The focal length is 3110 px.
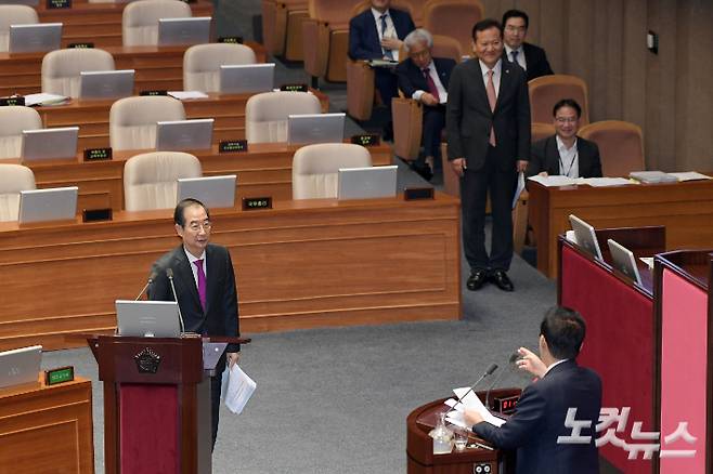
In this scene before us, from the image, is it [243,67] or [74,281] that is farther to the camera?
[243,67]

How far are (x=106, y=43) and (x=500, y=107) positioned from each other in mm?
8441

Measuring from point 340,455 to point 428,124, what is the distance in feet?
28.8

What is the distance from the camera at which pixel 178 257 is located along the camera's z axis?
12.0 meters

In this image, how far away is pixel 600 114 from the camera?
22.6 m

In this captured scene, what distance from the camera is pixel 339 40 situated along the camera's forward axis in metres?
25.4

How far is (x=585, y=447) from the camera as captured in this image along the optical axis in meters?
9.62

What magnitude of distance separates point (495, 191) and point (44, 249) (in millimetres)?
3033

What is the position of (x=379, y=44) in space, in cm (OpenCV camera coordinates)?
(18, -147, 2377)

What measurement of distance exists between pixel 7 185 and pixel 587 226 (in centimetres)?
482

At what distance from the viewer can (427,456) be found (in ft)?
33.2

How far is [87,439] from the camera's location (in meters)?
11.9

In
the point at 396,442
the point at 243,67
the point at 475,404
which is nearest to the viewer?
the point at 475,404

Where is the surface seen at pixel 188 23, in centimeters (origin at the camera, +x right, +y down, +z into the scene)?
(-127, -161, 2345)

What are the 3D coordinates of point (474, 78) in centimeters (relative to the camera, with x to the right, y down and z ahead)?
(66, -89, 1737)

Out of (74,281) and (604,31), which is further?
(604,31)

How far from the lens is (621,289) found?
12.2 m

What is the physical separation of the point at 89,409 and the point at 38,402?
33 centimetres

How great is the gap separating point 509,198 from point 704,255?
687cm

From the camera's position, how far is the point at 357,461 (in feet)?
43.7

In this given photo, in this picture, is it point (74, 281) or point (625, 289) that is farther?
point (74, 281)

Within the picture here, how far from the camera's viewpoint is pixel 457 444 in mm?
10211

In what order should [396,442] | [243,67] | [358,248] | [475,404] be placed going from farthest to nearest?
[243,67] → [358,248] → [396,442] → [475,404]
